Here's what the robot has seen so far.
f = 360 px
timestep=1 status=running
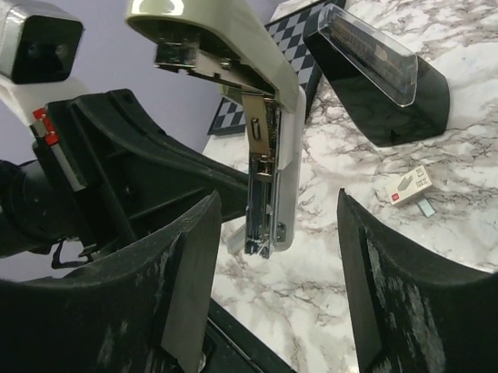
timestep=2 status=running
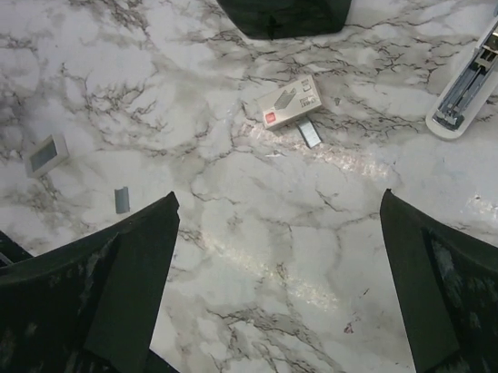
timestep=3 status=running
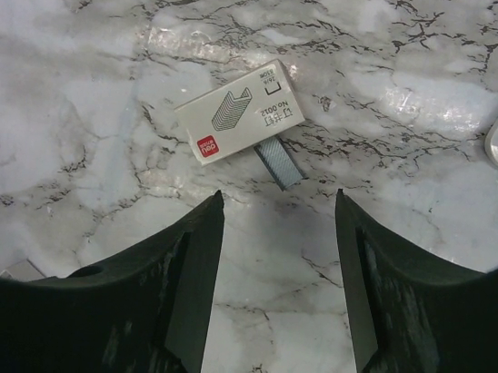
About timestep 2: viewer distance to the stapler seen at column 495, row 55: 0.247 m.
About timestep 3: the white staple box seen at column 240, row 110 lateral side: Left.
